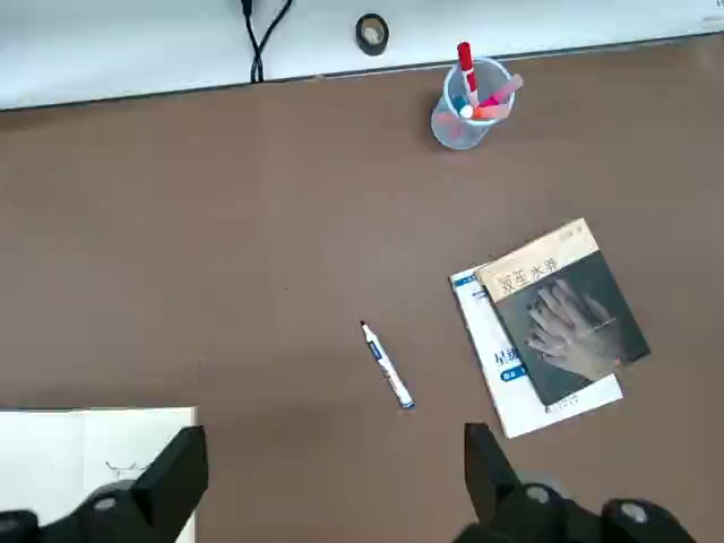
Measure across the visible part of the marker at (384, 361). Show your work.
Actual span ≈ 13.7 cm
Opposite edges: (362, 321), (410, 408)
Span in pixels = √((410 − 362)² + (408 − 321)²) = 99 px
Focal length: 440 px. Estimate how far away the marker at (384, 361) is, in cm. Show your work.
Depth = focal length × actual span ÷ span in pixels = 440 × 13.7 ÷ 99 = 60.9 cm
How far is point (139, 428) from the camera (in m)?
0.591
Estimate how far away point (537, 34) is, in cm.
65.7
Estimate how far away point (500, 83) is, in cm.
56.7
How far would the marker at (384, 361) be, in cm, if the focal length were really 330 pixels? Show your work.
Depth = focal length × actual span ÷ span in pixels = 330 × 13.7 ÷ 99 = 45.7 cm
